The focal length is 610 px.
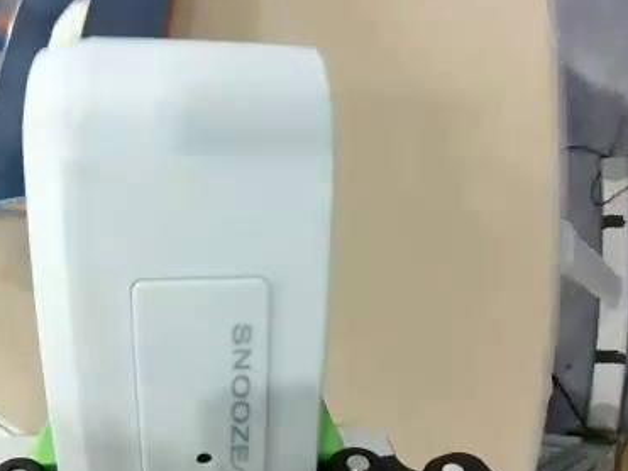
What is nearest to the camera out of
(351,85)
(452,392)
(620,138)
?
(452,392)

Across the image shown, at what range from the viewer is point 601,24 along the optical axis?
1160 millimetres

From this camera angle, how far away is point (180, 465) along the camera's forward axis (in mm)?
91

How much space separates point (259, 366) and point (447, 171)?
0.289 meters

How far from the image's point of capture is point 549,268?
31.1 centimetres

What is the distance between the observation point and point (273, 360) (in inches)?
3.58

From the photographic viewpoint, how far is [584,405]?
40.66 inches

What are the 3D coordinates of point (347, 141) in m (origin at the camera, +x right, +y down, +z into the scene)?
(0.024, -0.063, 0.412)

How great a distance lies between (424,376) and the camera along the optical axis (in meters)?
0.342

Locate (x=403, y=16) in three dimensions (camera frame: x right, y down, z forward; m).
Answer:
(0.064, -0.150, 0.402)

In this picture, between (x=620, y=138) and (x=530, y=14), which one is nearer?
(x=530, y=14)

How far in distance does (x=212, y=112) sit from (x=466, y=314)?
279 millimetres

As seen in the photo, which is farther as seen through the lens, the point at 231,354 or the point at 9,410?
the point at 9,410

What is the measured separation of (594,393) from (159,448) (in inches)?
42.84

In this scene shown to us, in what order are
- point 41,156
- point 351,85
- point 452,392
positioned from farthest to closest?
point 351,85
point 452,392
point 41,156

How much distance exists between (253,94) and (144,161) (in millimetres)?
17

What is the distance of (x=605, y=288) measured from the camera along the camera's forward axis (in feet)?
3.119

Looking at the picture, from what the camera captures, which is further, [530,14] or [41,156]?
[530,14]

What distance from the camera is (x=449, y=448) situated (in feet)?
1.056

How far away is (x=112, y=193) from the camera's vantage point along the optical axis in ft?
0.259

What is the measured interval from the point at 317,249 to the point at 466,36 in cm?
32.2

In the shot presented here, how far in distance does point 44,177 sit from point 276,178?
0.032 m

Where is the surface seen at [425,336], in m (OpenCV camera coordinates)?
(0.065, 0.058, 0.348)
